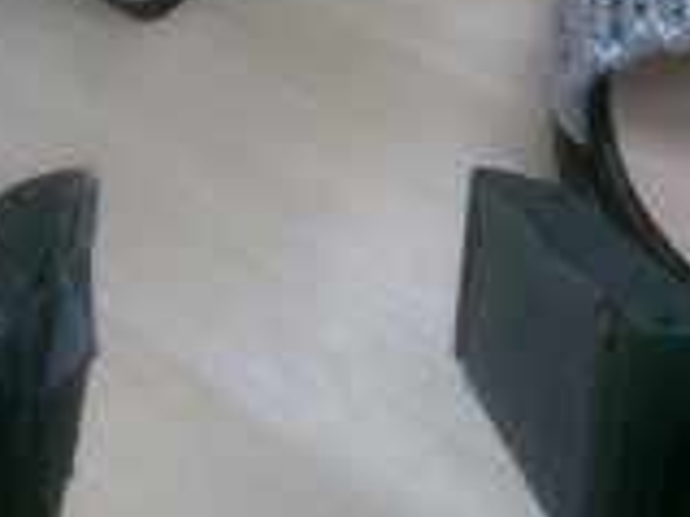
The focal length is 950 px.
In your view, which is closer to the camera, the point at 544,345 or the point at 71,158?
the point at 544,345

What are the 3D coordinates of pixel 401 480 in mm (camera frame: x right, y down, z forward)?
(8, 36, 163)

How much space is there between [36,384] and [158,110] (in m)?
0.131

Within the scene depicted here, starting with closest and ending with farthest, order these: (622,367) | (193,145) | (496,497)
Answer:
(622,367) < (496,497) < (193,145)

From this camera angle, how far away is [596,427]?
0.080 metres

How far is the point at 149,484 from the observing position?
0.164 metres

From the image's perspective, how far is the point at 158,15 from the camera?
0.206 meters

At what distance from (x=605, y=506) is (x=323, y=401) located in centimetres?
9.1

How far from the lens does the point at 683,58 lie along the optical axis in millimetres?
177

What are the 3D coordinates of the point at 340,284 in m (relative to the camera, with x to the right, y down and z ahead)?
(-0.001, 0.005, 0.178)

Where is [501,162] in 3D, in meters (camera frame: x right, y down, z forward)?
(0.029, -0.019, 0.187)

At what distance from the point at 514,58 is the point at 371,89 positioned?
29mm

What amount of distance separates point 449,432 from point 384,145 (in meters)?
0.057

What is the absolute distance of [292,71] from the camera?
0.653ft

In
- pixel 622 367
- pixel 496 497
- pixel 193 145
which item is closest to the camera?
pixel 622 367

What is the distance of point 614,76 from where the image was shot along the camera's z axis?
0.575ft

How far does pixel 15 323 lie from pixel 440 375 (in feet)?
0.357

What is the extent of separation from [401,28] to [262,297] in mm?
67

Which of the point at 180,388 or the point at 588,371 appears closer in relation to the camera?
the point at 588,371

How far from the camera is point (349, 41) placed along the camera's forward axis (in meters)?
0.201

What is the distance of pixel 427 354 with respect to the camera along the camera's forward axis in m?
0.172

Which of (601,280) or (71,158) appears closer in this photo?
(601,280)

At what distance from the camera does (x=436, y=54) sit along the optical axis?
19.9 centimetres
